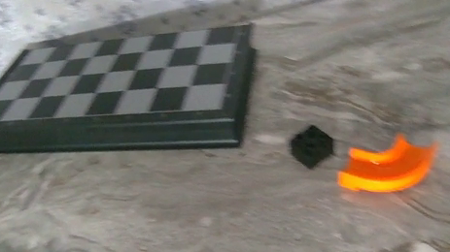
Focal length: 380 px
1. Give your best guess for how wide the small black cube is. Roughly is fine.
4 cm.
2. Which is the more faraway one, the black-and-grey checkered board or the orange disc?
The black-and-grey checkered board.
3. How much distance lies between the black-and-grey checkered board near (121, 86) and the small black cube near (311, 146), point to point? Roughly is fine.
23 cm.
